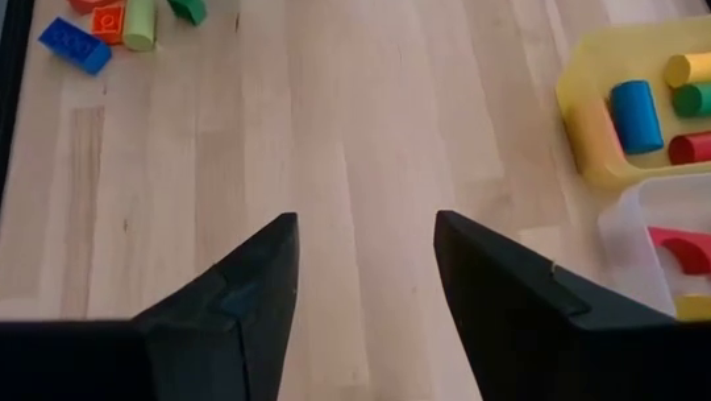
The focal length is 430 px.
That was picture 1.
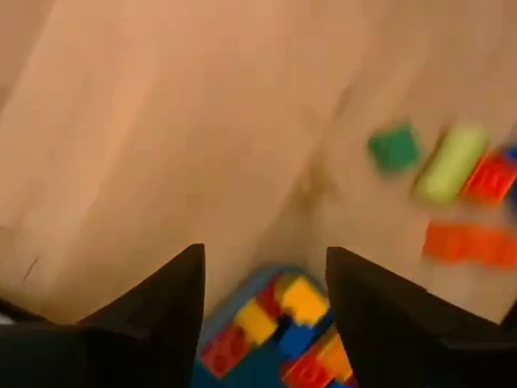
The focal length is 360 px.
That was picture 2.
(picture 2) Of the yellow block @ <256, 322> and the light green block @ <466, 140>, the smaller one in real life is the yellow block.
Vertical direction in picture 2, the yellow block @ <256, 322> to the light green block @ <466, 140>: up.
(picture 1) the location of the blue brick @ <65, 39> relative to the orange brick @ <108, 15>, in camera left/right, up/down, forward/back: 4.1cm left, 2.5cm down and 0.5cm back
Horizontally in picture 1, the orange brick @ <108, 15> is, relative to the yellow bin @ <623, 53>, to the left.
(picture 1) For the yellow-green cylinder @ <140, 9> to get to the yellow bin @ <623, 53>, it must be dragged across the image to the right.
